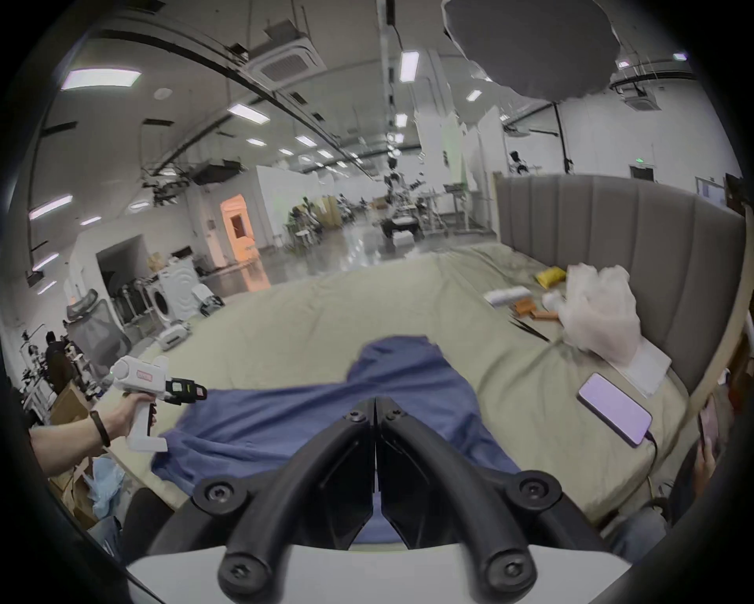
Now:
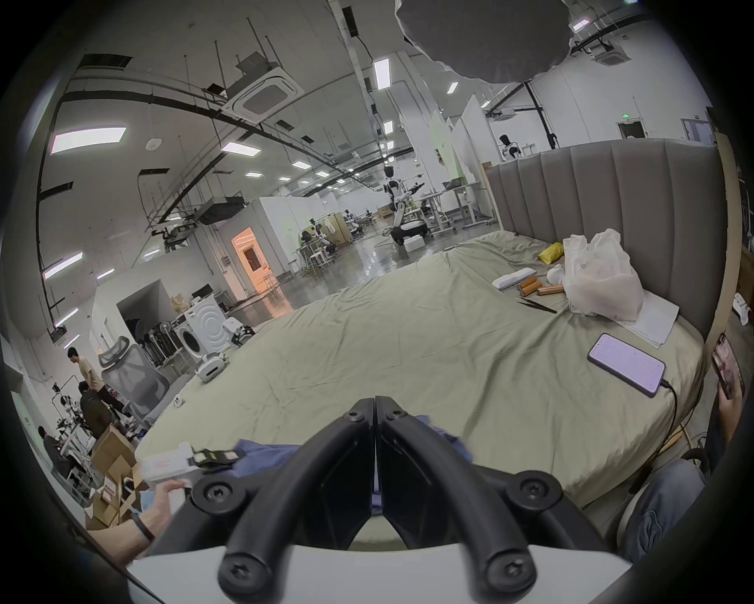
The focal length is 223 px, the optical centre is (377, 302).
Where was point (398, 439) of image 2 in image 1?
on the gripper
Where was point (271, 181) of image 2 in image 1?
[272, 152]
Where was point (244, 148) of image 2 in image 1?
[252, 114]
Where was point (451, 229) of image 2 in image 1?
[442, 232]
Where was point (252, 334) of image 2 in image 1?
[221, 306]
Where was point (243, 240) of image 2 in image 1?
[232, 206]
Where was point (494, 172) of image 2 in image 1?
[504, 184]
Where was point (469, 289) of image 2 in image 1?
[458, 298]
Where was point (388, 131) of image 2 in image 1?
[400, 124]
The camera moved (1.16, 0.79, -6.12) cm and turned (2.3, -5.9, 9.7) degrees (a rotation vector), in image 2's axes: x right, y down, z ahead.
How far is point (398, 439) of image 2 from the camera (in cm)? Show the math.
In image 1: it moves with the camera, so can't triangulate
Depth ≈ 7.3 cm
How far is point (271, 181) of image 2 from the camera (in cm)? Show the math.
In image 1: (272, 152)
Lens distortion: too large to triangulate
Depth ≈ 659.7 cm
